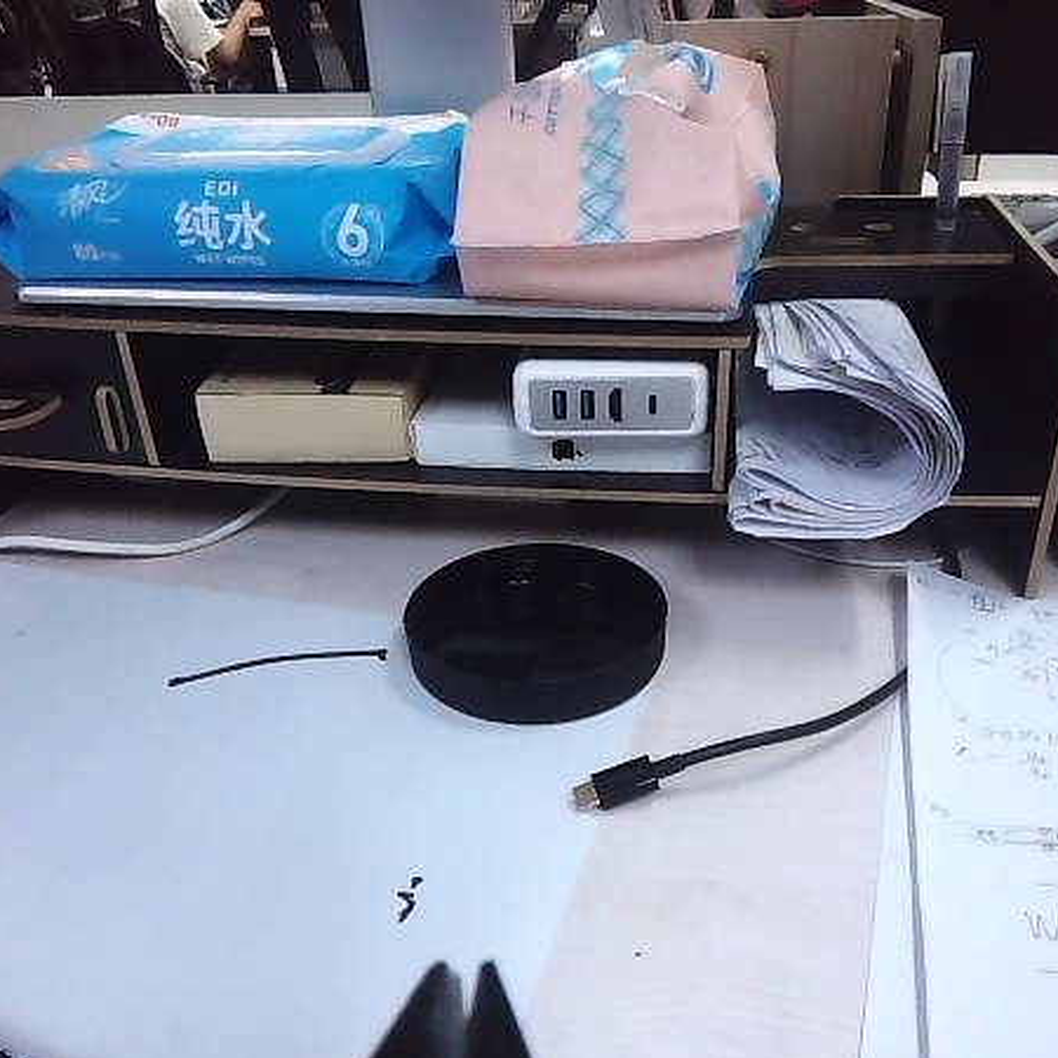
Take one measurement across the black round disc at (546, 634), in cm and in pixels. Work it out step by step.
True size: about 9.5 cm
Opposite edges: (405, 634), (664, 634)
Size in pixels = 664 - 405 = 259 px
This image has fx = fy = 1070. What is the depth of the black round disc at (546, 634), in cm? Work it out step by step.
Distance from the camera = focal length * true size / size in pixels = 1070 * 9.5 / 259 = 39.2 cm
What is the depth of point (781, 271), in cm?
48.1
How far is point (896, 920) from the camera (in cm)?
29.4
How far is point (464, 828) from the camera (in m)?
0.328
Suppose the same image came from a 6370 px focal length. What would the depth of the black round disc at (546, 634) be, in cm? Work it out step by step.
Distance from the camera = focal length * true size / size in pixels = 6370 * 9.5 / 259 = 233.6 cm
